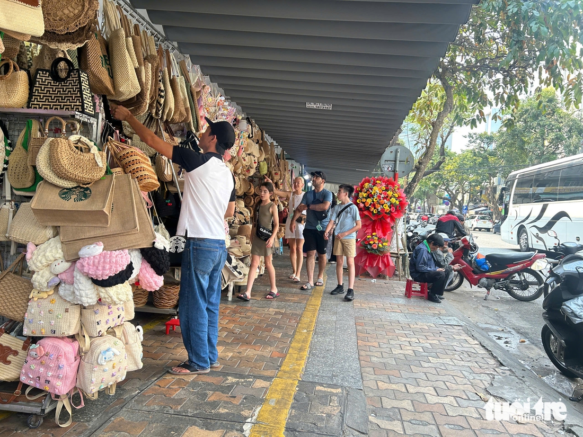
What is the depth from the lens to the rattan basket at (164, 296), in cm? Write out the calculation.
Edge pixels: (152, 296), (178, 296)
Physical size across the view ~ 27.2 cm
Size in the image = 178 - 152 = 26 px
Focal length ~ 400 px
Distance from the camera = focal length * physical size / size in the image = 400 * 27.2 / 26 = 418.5 cm
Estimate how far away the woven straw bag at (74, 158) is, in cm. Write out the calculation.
Edge pixels: (50, 159), (106, 159)
Physical size across the view ~ 32.9 cm
Size in the image = 106 - 50 = 56 px
Distance from the camera = focal length * physical size / size in the image = 400 * 32.9 / 56 = 235.0 cm
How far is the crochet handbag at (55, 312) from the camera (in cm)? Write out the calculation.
Edge pixels: (25, 314), (80, 313)
Physical size across the view ~ 32.8 cm
Size in the image = sqrt((80 - 25)**2 + (314 - 313)**2) = 55 px
Distance from the camera = focal length * physical size / size in the image = 400 * 32.8 / 55 = 238.5 cm
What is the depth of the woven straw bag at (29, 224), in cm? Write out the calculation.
Edge pixels: (21, 203), (56, 235)
Physical size across the view ~ 28.5 cm
Size in the image = sqrt((56 - 21)**2 + (235 - 203)**2) = 47 px
Distance from the camera = focal length * physical size / size in the image = 400 * 28.5 / 47 = 242.6 cm
